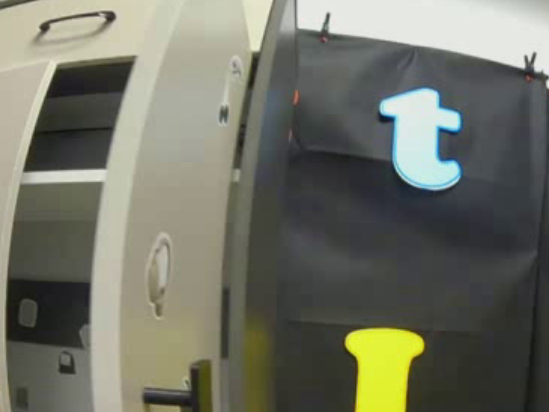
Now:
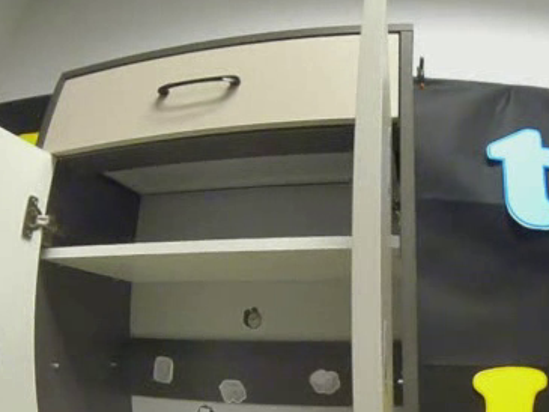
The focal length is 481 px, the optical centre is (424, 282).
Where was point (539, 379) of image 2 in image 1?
[415, 344]
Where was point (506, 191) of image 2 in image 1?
[394, 148]
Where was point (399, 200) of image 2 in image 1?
[244, 134]
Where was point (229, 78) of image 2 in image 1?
[105, 14]
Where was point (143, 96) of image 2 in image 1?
[27, 32]
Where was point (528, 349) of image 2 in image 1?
[406, 312]
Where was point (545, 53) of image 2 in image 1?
[463, 22]
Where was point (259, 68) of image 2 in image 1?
[136, 4]
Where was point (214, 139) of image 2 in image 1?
[81, 72]
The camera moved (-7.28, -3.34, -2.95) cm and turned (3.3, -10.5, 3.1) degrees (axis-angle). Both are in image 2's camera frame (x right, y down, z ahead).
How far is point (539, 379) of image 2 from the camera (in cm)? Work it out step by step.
In image 1: (415, 344)
Lens distortion: too large to triangulate
Depth by eye ≈ 93.3 cm
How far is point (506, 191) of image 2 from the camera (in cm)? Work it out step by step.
In image 1: (394, 148)
Lens distortion: too large to triangulate
Depth by eye ≈ 98.9 cm
